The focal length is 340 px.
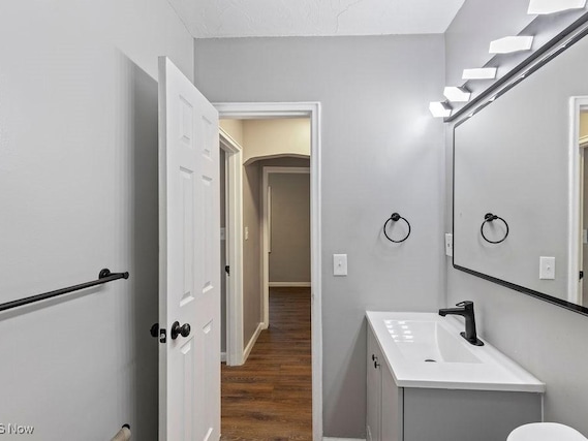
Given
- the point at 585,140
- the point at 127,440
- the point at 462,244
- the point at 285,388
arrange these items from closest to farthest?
the point at 585,140 < the point at 127,440 < the point at 462,244 < the point at 285,388

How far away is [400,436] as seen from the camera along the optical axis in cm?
120

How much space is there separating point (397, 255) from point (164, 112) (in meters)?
1.46

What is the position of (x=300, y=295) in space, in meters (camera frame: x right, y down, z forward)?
(0.12, 1.38, 6.15)

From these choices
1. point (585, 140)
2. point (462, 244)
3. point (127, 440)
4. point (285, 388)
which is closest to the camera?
point (585, 140)

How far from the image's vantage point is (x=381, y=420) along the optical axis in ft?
5.01

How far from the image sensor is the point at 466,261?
168cm

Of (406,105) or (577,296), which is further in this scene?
(406,105)

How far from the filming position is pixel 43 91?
970 millimetres

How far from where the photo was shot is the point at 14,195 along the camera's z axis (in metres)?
0.88

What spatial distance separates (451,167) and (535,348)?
3.50 feet

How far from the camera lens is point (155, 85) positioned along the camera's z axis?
62.9 inches

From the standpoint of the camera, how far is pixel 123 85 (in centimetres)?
135

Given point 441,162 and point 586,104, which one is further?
point 441,162

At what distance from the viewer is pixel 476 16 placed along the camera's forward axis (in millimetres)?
1578

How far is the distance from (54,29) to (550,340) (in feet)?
6.03

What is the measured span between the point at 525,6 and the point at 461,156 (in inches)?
27.7

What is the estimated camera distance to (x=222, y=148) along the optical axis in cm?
312

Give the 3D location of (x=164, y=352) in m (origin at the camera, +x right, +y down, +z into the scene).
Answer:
(-0.51, 0.52, 1.34)

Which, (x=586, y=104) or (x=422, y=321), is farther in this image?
(x=422, y=321)

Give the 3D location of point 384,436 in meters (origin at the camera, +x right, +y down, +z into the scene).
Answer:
(0.40, 0.94, 1.45)

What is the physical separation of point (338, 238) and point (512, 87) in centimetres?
114

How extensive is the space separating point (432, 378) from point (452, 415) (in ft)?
0.49
